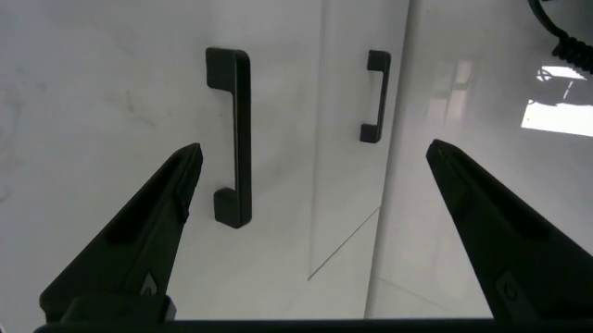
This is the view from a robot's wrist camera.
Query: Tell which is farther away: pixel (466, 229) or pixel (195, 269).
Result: Pixel (195, 269), it's more distant.
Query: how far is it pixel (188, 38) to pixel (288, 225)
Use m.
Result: They're about 0.160 m apart.
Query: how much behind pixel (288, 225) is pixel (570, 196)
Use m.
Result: Estimated 0.178 m.
